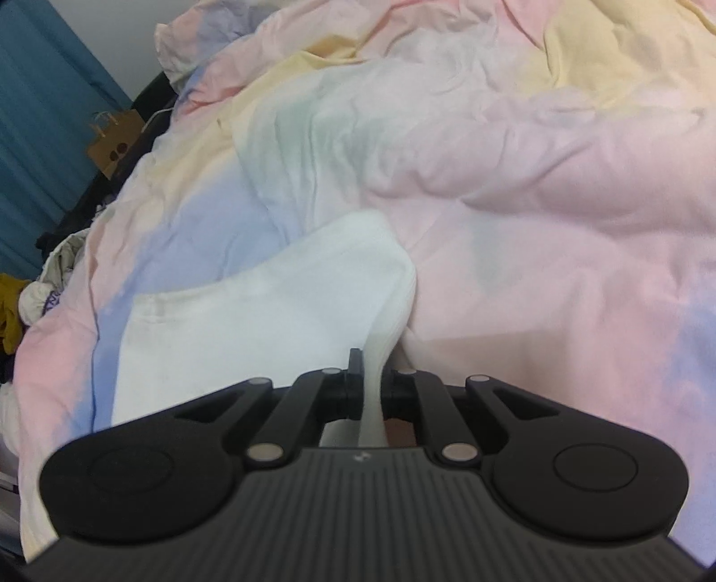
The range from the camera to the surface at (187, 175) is 33.9 centimetres.
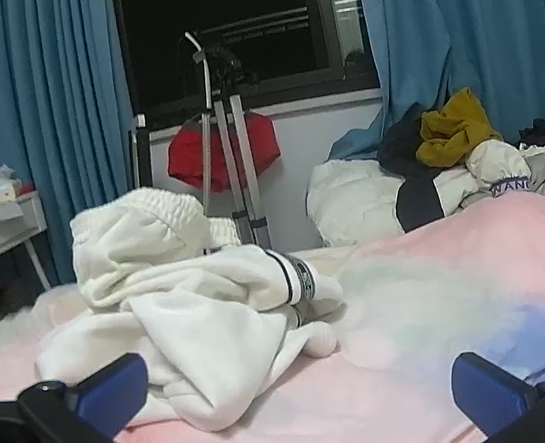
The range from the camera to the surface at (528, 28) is 144.5 centimetres.
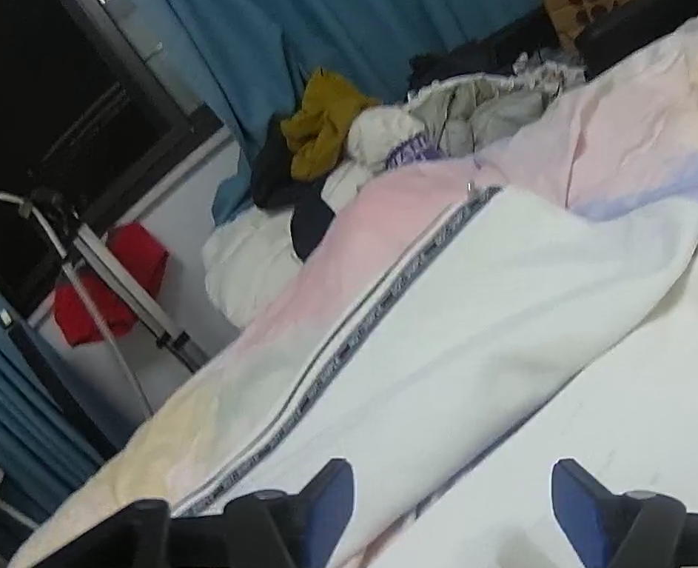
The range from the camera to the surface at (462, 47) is 147.1 centimetres.
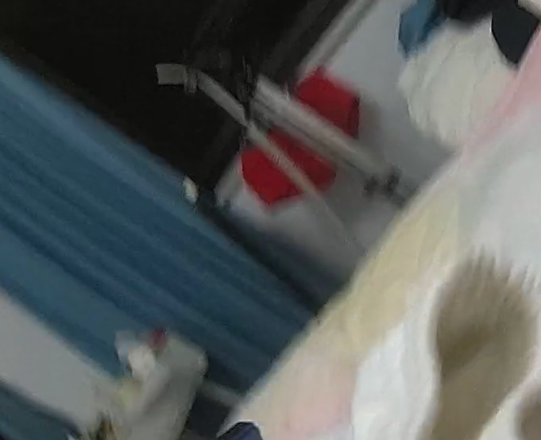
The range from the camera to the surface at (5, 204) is 214.9 centimetres.
